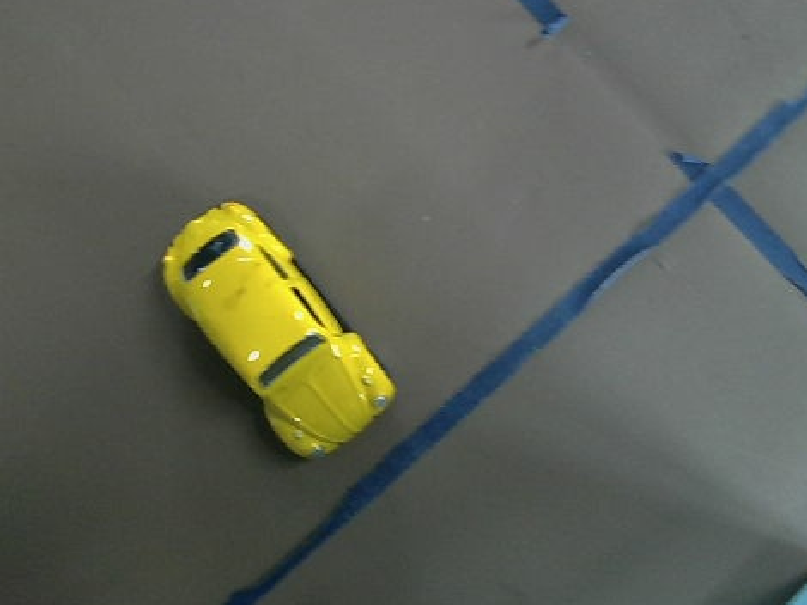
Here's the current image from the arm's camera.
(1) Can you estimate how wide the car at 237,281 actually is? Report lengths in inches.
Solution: 1.7
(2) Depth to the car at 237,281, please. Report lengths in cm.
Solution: 29.9
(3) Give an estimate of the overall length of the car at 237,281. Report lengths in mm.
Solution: 106
